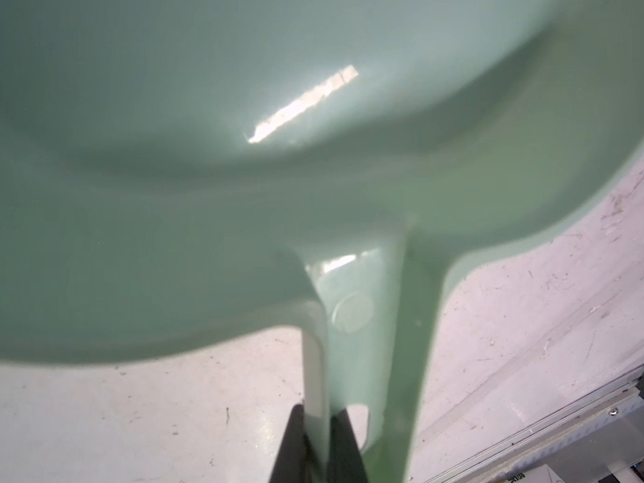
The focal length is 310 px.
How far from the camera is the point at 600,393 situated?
0.950ft

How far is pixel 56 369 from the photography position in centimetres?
10.1

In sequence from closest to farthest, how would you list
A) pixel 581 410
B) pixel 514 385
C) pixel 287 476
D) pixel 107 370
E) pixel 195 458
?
1. pixel 287 476
2. pixel 107 370
3. pixel 195 458
4. pixel 514 385
5. pixel 581 410

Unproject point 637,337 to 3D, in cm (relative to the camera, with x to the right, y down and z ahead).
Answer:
(23.5, 6.7, 23.5)

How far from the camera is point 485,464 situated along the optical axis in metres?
0.31

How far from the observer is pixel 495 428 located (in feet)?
0.84

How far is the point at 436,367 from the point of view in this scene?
0.566 ft

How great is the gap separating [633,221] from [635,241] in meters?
0.02

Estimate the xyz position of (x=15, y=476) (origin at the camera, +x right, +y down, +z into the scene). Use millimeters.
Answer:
(-122, 88, 124)

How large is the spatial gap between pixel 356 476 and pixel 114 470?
13.5 centimetres

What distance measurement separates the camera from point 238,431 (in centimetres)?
15.1

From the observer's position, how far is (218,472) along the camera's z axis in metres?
0.17

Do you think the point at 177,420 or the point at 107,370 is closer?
the point at 107,370

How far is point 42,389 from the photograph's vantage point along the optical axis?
0.10 m

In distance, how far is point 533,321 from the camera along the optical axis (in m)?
0.18

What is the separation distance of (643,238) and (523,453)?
0.876 feet

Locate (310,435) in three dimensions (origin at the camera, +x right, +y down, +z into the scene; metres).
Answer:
(-0.003, 0.044, 0.076)

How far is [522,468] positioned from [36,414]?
45.1 centimetres

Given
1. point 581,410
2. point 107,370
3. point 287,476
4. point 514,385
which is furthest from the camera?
point 581,410

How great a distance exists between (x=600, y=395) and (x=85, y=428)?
0.40m

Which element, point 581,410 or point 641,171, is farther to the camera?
point 581,410

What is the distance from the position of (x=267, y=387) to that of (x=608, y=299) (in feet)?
0.66
